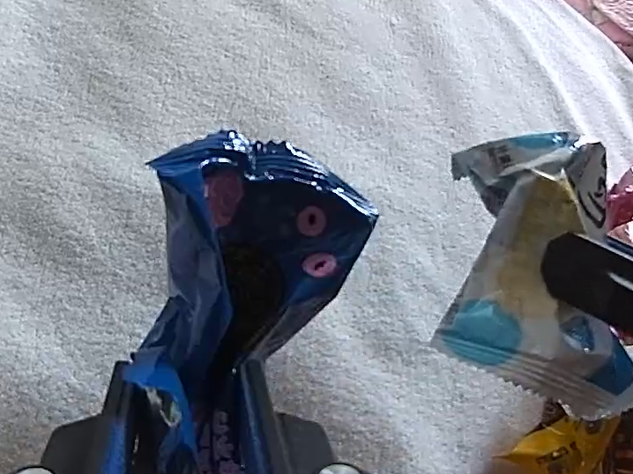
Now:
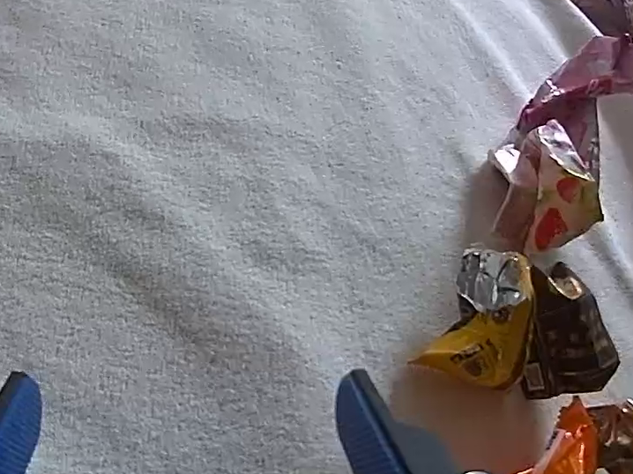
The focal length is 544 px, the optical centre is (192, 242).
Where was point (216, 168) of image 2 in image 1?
hidden
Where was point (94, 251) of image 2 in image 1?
hidden
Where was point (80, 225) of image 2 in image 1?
hidden
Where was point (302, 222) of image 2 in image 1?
[418, 310]
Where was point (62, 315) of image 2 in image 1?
hidden
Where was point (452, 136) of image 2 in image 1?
hidden
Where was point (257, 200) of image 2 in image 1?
[379, 283]
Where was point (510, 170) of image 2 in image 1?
hidden
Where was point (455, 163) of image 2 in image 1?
hidden
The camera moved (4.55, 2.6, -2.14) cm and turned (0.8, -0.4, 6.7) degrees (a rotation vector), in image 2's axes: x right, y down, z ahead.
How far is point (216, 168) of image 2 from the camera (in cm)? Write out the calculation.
In image 1: hidden, so can't triangulate
Depth by eye ~ 21.1 cm
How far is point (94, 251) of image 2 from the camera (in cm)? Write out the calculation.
In image 1: hidden, so can't triangulate
Depth by eye ~ 18.5 cm
